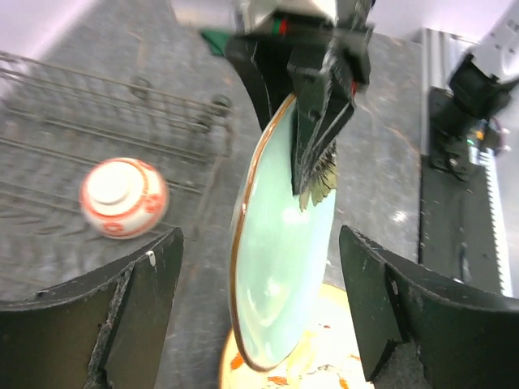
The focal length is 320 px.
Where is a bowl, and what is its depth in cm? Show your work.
Pixel: (123, 194)
Edges: (124, 158), (124, 238)
Span in the image = 238 - 158 = 80 px
Real span: about 10.5 cm
Depth = focal length * real span / span in the image = 320 * 10.5 / 80 = 42.0 cm
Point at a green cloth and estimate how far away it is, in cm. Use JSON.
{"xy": [216, 40], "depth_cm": 61.9}
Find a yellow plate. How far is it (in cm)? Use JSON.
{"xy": [325, 360], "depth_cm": 36.5}
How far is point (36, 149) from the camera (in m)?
0.48
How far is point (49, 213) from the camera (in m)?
0.43
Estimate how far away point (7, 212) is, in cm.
42.9
